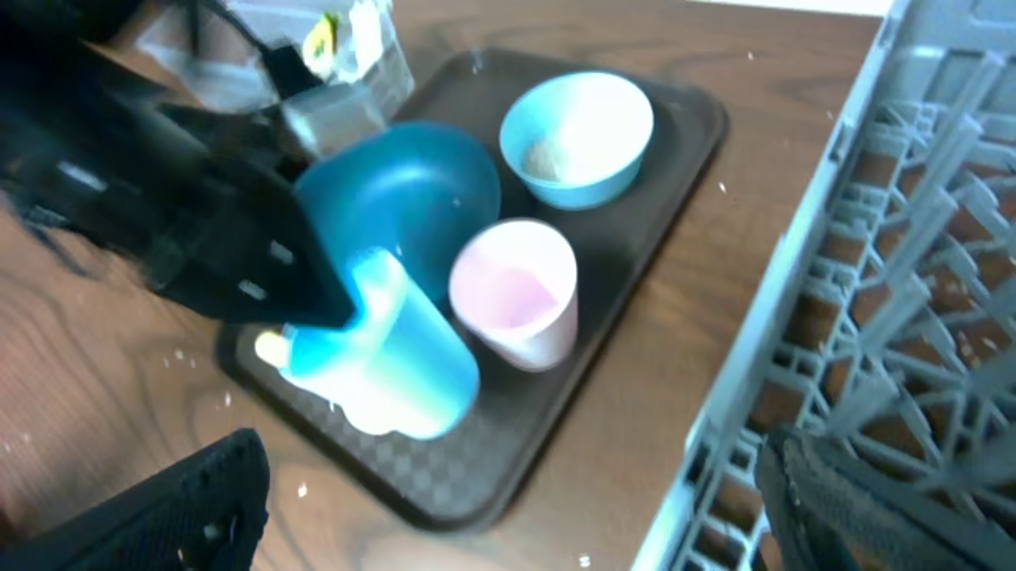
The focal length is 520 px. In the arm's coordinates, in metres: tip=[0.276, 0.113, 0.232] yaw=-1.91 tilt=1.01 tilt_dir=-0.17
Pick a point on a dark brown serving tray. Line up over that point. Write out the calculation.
Dark brown serving tray: pixel (446, 481)
Spot straight below the gripper: (616, 562)
Offset right in the image ≈ -0.104 m
Offset up in the image ≈ 0.048 m
Image right, in the arm's axes = (cos(yaw), sin(yaw)) = (cos(-1.91), sin(-1.91)) = (-0.333, -0.943)
Image up, in the arm's axes = (-sin(yaw), cos(yaw)) = (0.943, -0.333)
Move = offset right * image right + offset up * image up = -0.104 * (-0.333, -0.943) + 0.048 * (0.943, -0.333) = (0.080, 0.082) m
New position = tip + move = (0.276, 0.113) + (0.080, 0.082) = (0.356, 0.195) m
Distance to move = sqrt(0.080^2 + 0.082^2) = 0.115 m
Lined up before the move (within 0.02 m)? 0.115 >= 0.02, so no
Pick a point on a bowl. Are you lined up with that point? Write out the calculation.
Bowl: pixel (577, 127)
Spot straight below the gripper: (616, 562)
Offset right in the image ≈ 0.004 m
Offset up in the image ≈ 0.330 m
Image right, in the arm's axes = (cos(yaw), sin(yaw)) = (cos(-1.91), sin(-1.91)) = (-0.333, -0.943)
Image up, in the arm's axes = (-sin(yaw), cos(yaw)) = (0.943, -0.333)
Move = offset right * image right + offset up * image up = 0.004 * (-0.333, -0.943) + 0.330 * (0.943, -0.333) = (0.310, -0.114) m
New position = tip + move = (0.276, 0.113) + (0.310, -0.114) = (0.586, -0.001) m
Distance to move = sqrt(0.310^2 + (-0.114)^2) = 0.330 m
Lined up (within 0.02 m)? 0.330 >= 0.02, so no
